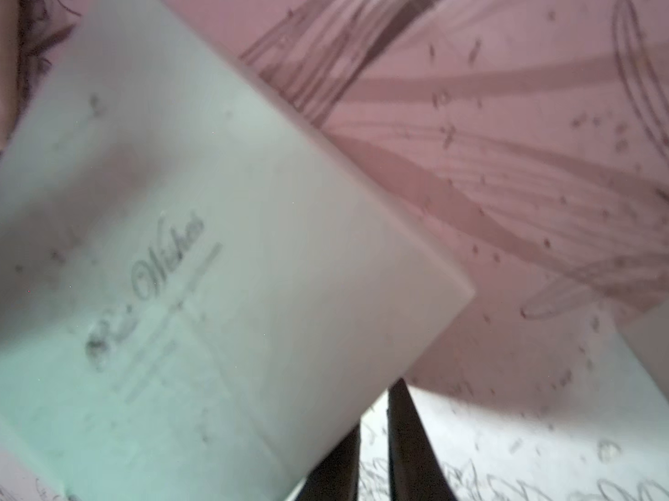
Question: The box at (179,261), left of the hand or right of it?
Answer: Should be left.

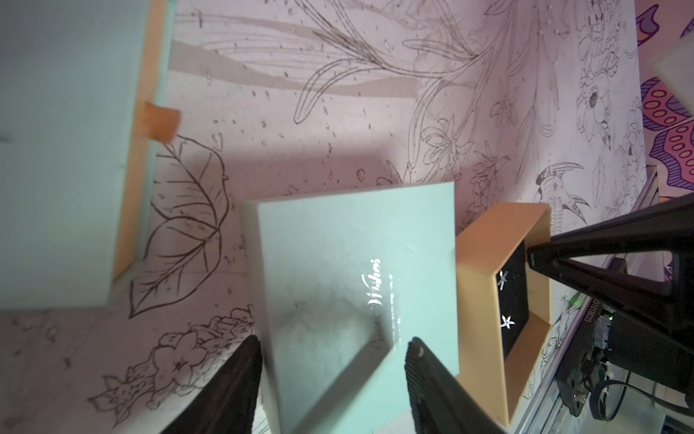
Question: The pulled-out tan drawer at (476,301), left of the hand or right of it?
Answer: Should be right.

